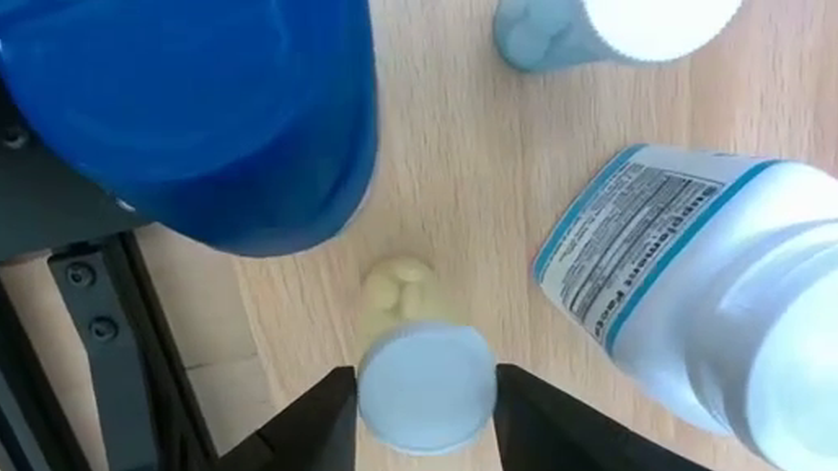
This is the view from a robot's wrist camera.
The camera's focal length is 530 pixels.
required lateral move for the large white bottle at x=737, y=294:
right
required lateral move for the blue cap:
left
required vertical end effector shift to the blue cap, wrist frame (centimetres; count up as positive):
+5.5
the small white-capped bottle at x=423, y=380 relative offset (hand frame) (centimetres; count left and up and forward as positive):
+0.1, +0.7, -0.8
